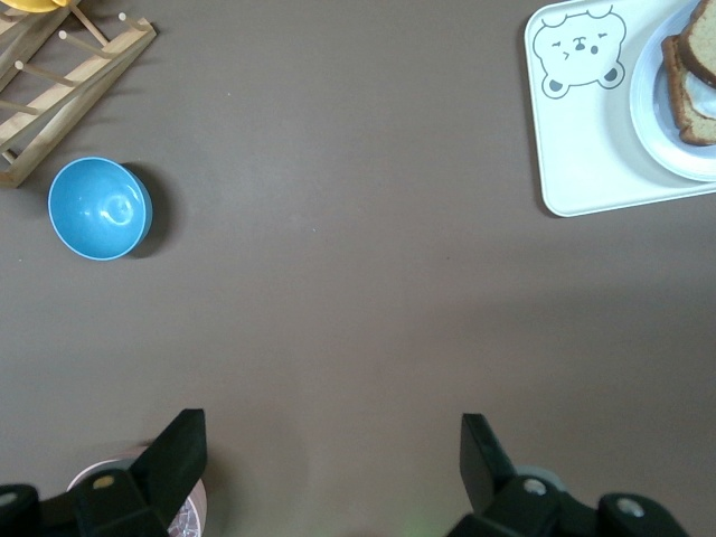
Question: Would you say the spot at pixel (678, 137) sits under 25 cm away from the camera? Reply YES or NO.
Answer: NO

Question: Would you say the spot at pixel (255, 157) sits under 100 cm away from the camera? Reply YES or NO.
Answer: YES

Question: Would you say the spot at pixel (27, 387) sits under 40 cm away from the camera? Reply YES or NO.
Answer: NO

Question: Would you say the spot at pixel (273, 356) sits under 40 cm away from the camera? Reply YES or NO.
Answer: NO

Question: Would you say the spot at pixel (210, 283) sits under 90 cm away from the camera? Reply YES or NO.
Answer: YES

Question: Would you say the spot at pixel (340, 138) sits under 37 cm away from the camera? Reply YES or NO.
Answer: NO

